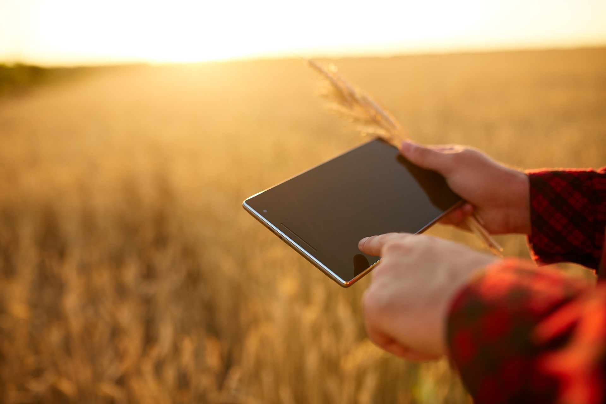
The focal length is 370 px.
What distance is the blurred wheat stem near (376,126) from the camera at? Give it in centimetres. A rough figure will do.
about 39 centimeters
